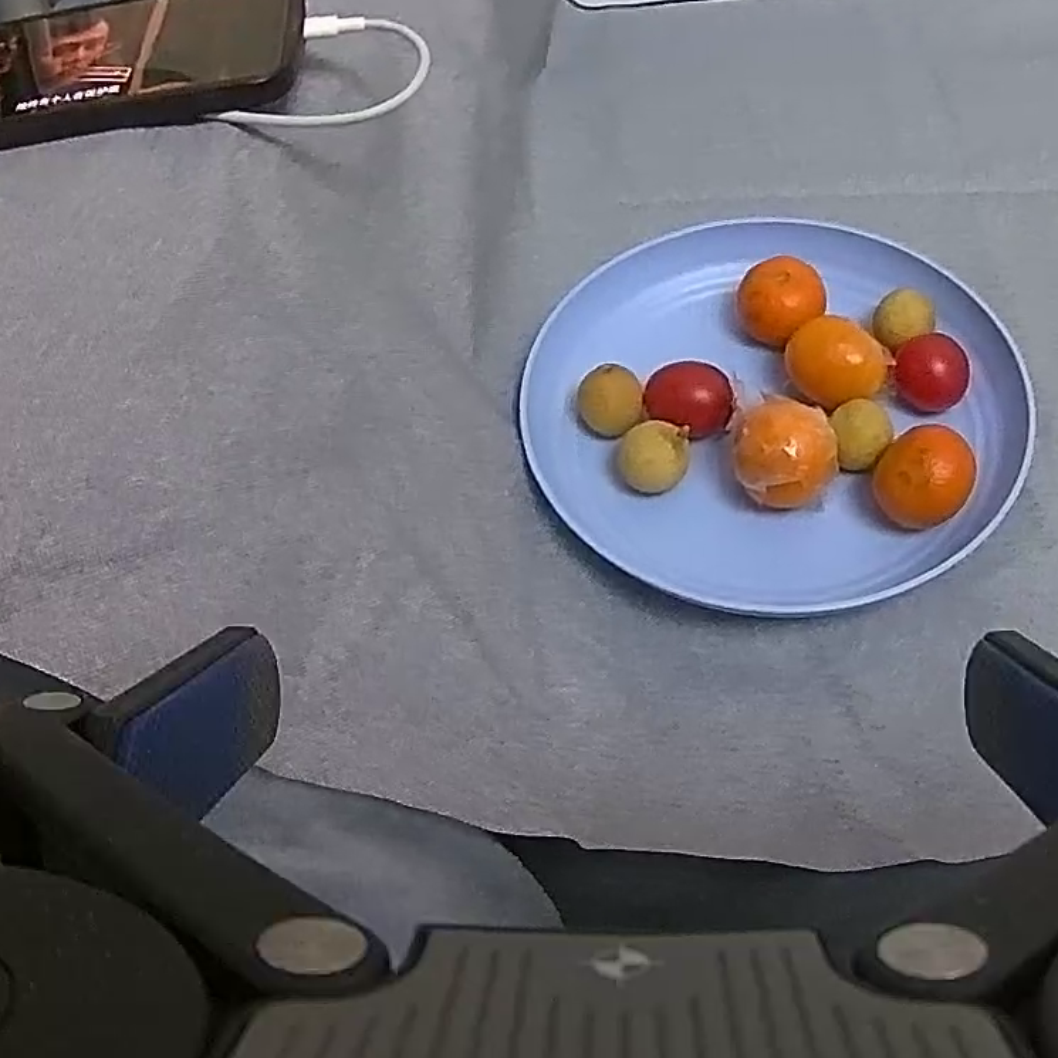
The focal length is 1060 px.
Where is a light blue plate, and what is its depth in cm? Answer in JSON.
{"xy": [662, 303], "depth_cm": 45.8}
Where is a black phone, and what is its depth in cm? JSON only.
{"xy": [149, 60], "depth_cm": 33.6}
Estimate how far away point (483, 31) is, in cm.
47.6
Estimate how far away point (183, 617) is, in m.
0.25
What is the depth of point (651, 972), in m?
0.06
